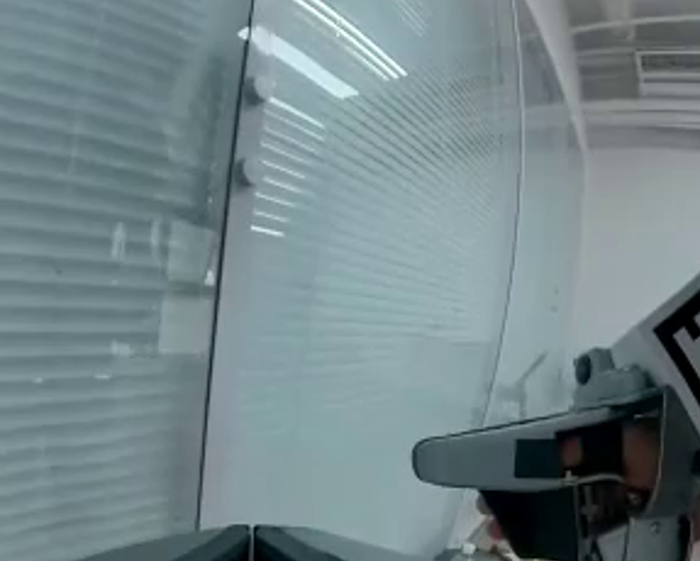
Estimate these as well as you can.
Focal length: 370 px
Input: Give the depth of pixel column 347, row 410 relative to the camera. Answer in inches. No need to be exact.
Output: 22 inches
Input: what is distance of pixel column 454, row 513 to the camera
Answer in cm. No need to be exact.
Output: 120 centimetres
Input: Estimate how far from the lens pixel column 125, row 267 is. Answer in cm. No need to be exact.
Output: 29 centimetres
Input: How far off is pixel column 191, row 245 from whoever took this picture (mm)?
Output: 339 millimetres
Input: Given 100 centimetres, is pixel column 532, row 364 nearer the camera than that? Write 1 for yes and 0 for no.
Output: 0
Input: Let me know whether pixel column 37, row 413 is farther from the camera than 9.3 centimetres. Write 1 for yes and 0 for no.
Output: 1
